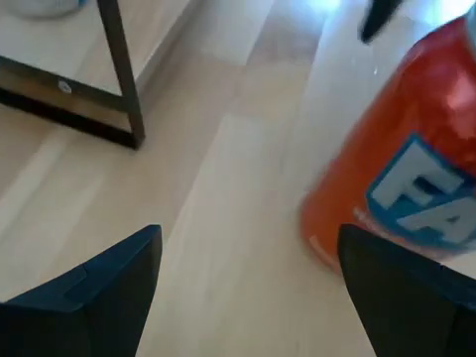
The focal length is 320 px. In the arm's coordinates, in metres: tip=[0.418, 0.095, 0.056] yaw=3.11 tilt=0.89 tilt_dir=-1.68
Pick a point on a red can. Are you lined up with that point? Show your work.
Red can: pixel (426, 179)
Going straight down, the gripper lands at: (226, 282)
Error right in the picture ≈ 0.048 m
Error up in the picture ≈ 0.008 m
Picture right, in the arm's axes = (cos(yaw), sin(yaw)) = (cos(3.11), sin(3.11)) = (-1.000, 0.032)
Picture up, in the arm's axes = (-sin(yaw), cos(yaw)) = (-0.032, -1.000)
Move = error right × picture right + error up × picture up = 0.048 × (-1.000, 0.032) + 0.008 × (-0.032, -1.000) = (-0.048, -0.006) m
Goal = tip + move = (0.418, 0.095) + (-0.048, -0.006) = (0.370, 0.089) m
Length of the move = √((-0.048)² + (-0.006)²) = 0.048 m
Lined up (within 0.02 m)? 0.048 ≥ 0.02, so no
